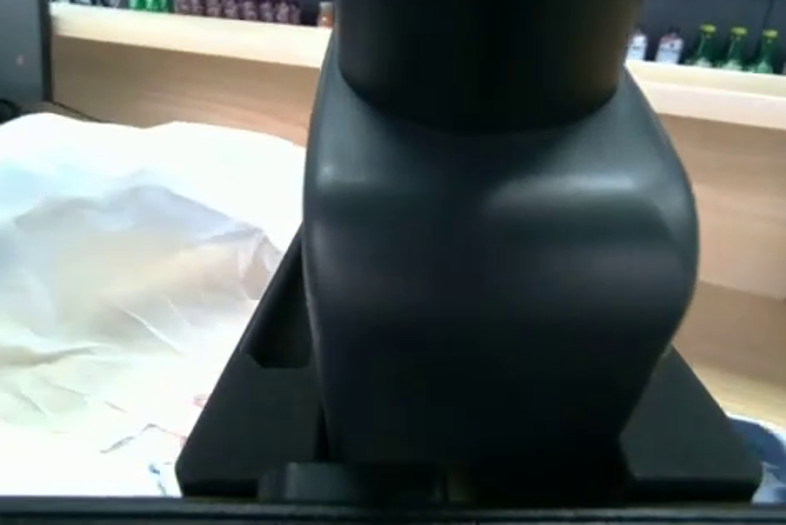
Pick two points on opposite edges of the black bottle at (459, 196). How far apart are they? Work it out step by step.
True size ≈ 3.8 cm
Endpoints: (305, 196), (691, 196)
Size in pixels = 691 - 305 = 386 px
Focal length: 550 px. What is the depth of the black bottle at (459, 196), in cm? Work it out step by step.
Distance from the camera = focal length * true size / size in pixels = 550 * 3.8 / 386 = 5.4 cm
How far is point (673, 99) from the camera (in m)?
0.34
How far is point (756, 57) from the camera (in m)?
1.64
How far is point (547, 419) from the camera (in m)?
0.06
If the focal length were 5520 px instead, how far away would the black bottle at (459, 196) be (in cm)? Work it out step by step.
Distance from the camera = focal length * true size / size in pixels = 5520 * 3.8 / 386 = 54.3 cm
